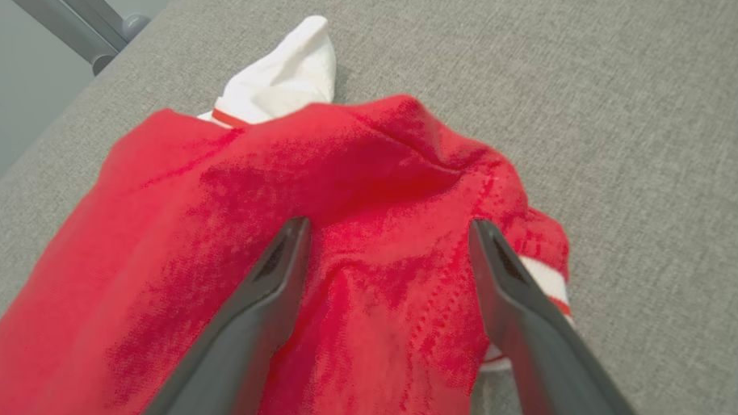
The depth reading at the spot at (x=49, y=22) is 451 mm.
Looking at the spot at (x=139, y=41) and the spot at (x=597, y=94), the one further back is the spot at (x=139, y=41).
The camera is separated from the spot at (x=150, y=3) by 531 mm.
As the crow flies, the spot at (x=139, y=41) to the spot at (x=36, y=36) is 298 mm.
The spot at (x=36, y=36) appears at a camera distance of 447 mm.
